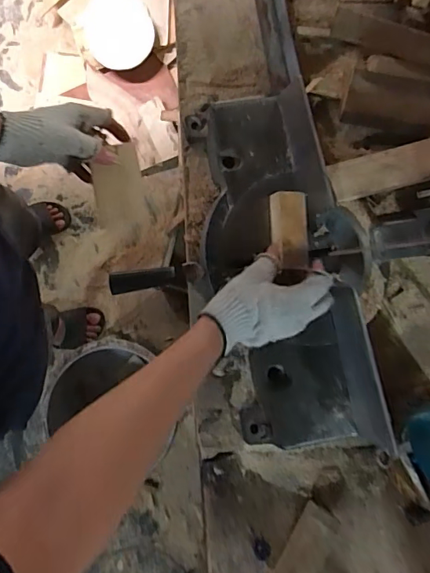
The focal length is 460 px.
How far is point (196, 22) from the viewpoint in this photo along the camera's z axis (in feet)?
2.139

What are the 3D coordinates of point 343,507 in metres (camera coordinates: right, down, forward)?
(0.140, 0.252, 0.687)

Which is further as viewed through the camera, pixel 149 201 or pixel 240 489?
pixel 149 201

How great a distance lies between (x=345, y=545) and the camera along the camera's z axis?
689 millimetres

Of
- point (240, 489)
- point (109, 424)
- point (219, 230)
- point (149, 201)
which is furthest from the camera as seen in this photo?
point (149, 201)

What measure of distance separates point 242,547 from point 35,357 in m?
0.360

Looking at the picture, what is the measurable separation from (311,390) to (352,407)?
4.7cm

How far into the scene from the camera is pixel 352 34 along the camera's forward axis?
1.738 feet

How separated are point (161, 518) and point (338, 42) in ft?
3.971

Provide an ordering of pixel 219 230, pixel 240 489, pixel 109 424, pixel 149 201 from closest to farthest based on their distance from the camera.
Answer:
1. pixel 109 424
2. pixel 219 230
3. pixel 240 489
4. pixel 149 201

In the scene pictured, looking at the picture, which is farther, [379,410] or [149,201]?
[149,201]

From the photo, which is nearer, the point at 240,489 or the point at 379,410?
the point at 379,410

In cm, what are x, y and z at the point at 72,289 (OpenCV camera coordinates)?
(-42.3, 0.0, 131.2)

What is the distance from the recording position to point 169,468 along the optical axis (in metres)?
1.337

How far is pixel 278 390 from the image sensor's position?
2.075 ft

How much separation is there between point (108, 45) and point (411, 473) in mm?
1190

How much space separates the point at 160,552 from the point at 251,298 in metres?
1.058

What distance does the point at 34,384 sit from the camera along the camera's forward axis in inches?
20.22

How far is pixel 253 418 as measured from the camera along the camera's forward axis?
65.3 cm

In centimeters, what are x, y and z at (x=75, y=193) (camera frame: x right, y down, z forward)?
(-42.2, -28.2, 129.4)

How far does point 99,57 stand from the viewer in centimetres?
121.8

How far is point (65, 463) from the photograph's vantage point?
1.295 feet

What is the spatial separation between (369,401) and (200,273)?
23.6cm
